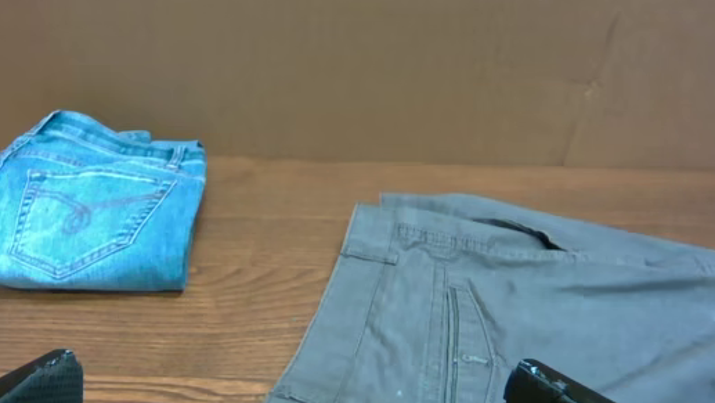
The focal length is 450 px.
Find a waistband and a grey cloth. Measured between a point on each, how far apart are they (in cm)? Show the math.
Waistband: at (72, 125), depth ≈ 52.6 cm
Grey cloth: at (481, 284), depth ≈ 39.3 cm
Difference in the image plane ≈ 45.9 cm
Depth difference = 52.6 - 39.3 = 13.3 cm
Total distance = √(difference in the image plane² + depth difference²) = √(45.9² + 13.3²) = 47.8 cm
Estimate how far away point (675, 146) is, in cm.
61.4
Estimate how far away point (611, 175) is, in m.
0.602
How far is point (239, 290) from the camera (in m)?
0.379
